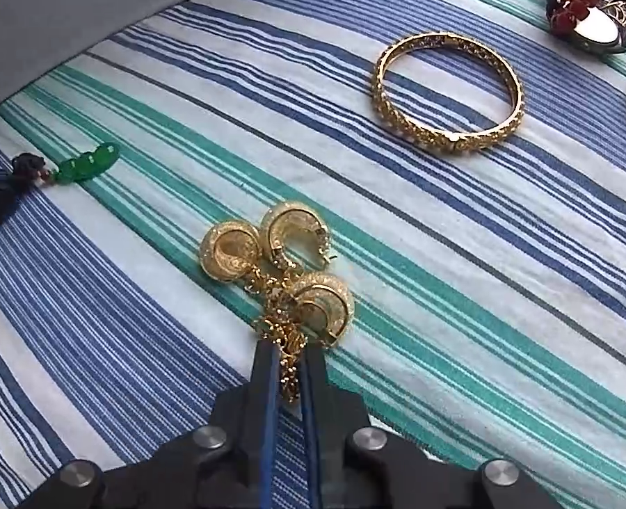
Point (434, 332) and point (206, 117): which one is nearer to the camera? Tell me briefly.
Point (434, 332).
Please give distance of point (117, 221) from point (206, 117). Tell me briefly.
They're about 5.8 cm apart.
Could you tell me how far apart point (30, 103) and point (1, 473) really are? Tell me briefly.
roughly 19.7 cm
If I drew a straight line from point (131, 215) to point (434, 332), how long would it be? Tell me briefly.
Around 12.1 cm, point to point.
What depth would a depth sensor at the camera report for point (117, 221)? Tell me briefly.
Maybe 15.8 cm.
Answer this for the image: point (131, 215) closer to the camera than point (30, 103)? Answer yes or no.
yes
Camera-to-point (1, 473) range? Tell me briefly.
Roughly 12.1 cm from the viewpoint.
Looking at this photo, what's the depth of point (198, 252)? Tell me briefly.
About 14.9 cm.
